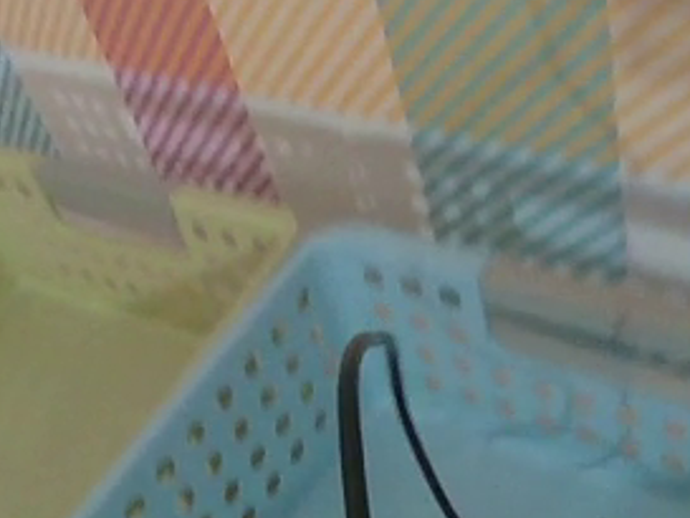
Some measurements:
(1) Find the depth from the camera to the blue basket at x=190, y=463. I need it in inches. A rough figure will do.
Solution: Approximately 12 inches.
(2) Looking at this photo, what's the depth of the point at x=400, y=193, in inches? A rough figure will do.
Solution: Approximately 16 inches.
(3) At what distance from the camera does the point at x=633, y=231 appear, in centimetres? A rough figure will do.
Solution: Approximately 35 centimetres.
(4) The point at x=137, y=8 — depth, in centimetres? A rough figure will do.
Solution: Approximately 44 centimetres.
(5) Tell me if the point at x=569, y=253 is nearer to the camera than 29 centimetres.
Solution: No.
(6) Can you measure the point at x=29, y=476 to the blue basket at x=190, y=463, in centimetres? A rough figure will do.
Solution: Approximately 13 centimetres.
